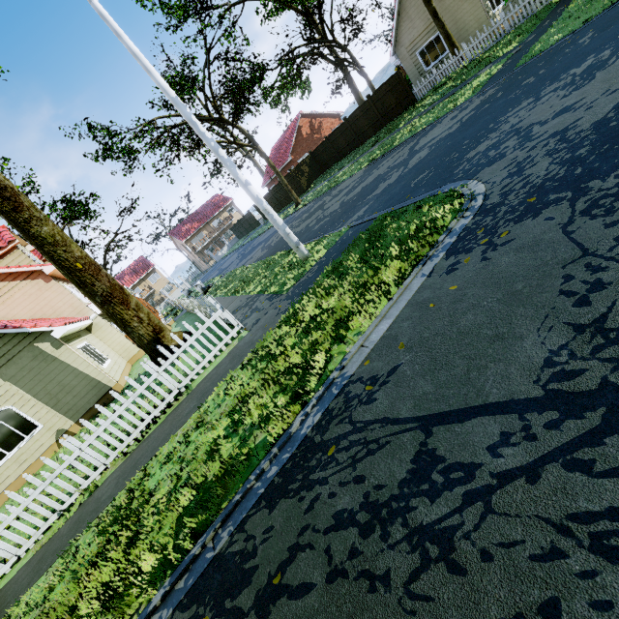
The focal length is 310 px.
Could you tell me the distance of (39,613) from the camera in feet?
12.6

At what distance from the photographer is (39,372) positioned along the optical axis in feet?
38.6

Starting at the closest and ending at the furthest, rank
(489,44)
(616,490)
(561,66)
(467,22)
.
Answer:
(616,490) < (561,66) < (489,44) < (467,22)

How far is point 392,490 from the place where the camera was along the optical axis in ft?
7.06

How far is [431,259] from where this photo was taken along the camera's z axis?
4180 mm

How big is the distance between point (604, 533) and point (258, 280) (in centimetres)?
1088

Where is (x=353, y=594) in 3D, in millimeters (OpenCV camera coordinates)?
(262, 1693, 1840)

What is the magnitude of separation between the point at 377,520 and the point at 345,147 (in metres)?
29.5

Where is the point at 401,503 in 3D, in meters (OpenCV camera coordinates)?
(0.61, 1.28, 2.04)

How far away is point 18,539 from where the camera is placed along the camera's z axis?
5.86 metres

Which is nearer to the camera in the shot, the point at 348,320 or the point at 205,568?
the point at 205,568

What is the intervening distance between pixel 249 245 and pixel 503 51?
23.5 metres

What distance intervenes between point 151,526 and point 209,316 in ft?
28.4

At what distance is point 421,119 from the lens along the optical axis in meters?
14.3

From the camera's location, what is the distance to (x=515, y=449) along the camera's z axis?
72.4 inches

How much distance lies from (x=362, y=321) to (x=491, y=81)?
11.5 metres

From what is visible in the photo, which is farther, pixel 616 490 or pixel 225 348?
pixel 225 348

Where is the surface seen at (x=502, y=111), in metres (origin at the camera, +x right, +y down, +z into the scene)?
(4.42, -4.53, 7.09)

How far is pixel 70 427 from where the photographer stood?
40.2 ft

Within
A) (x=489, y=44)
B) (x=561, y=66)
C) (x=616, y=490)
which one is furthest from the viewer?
(x=489, y=44)

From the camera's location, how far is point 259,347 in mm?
6008

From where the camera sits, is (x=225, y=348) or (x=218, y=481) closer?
(x=218, y=481)

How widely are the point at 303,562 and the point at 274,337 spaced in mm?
3989
